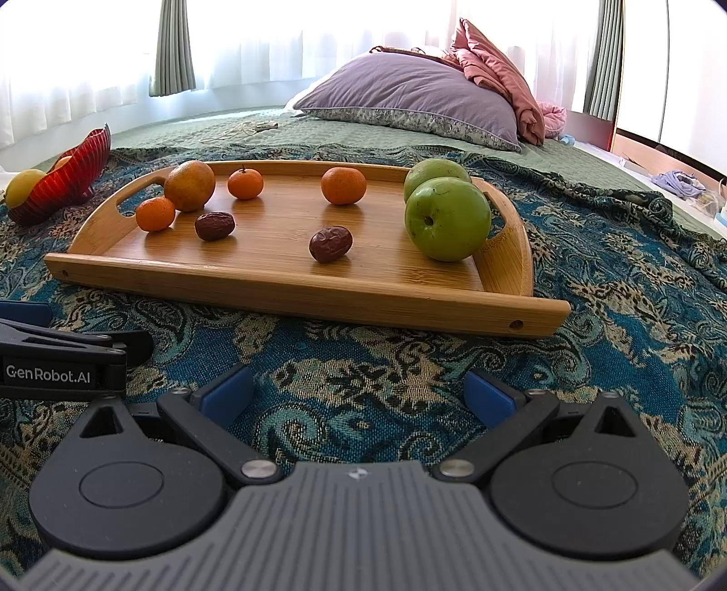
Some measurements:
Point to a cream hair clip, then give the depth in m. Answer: Cream hair clip not found
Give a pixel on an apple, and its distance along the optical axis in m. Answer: 448,218, 0.20 m
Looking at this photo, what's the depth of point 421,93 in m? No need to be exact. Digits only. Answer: 0.79
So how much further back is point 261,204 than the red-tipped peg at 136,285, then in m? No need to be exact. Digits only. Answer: Not visible
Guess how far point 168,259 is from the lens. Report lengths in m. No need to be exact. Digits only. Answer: 0.22
